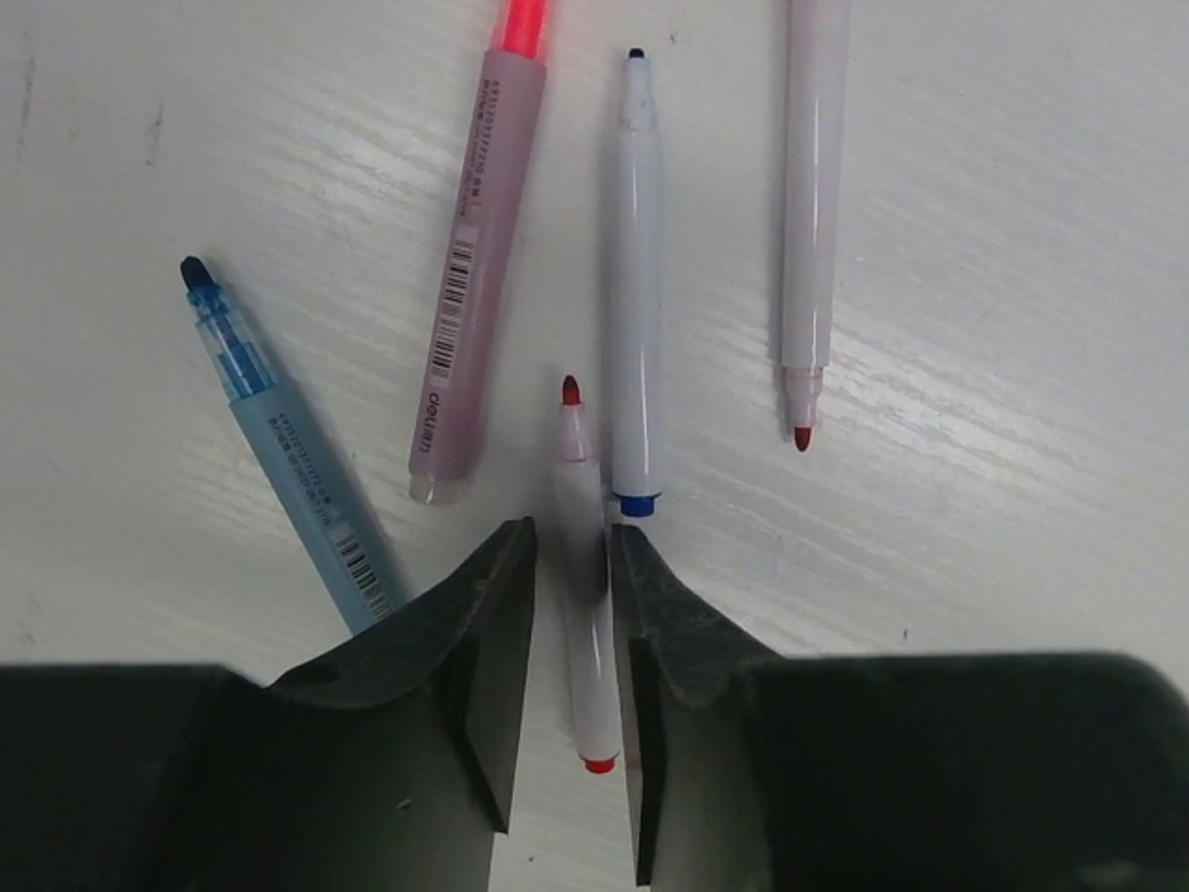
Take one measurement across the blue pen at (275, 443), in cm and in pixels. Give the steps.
Actual size ≈ 1.2 cm
Edges: (254, 455), (315, 422)
Apparent size = √((315 − 254)² + (455 − 422)²) = 69 px
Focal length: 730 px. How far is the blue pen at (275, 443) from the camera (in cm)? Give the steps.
Distance from the camera = focal length × actual size ÷ apparent size = 730 × 1.2 ÷ 69 = 12.7 cm
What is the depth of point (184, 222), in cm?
13.0
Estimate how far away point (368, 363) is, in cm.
13.9
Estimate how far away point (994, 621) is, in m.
0.16
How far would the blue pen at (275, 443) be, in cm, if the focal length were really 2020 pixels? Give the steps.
Distance from the camera = focal length × actual size ÷ apparent size = 2020 × 1.2 ÷ 69 = 35.1 cm
